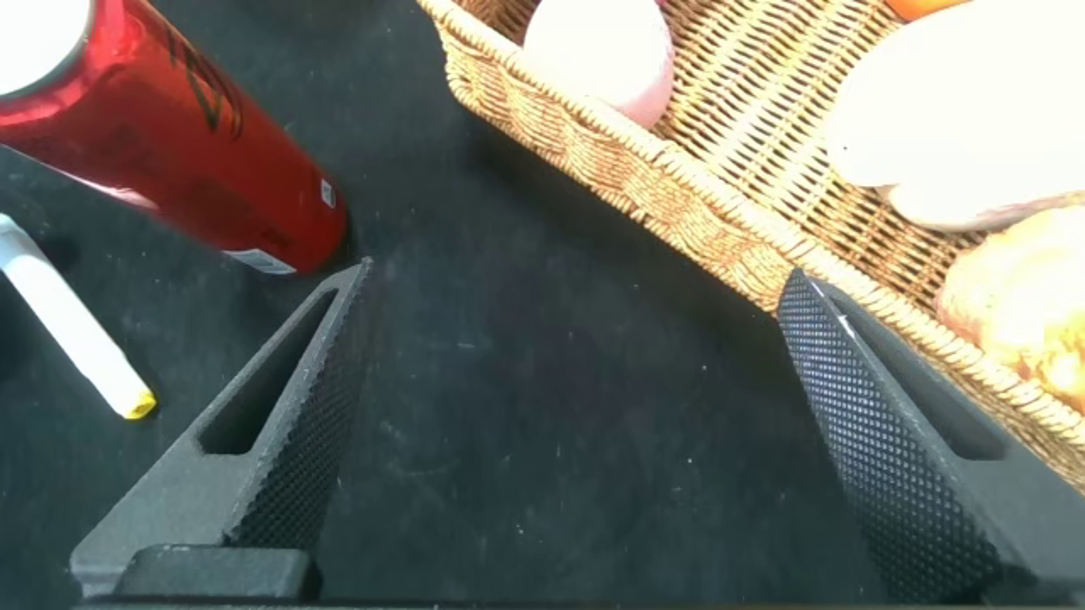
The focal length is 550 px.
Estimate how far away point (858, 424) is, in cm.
9.2
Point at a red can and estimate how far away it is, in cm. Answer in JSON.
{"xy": [122, 109], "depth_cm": 14.0}
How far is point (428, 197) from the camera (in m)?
0.27
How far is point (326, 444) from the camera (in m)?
0.09
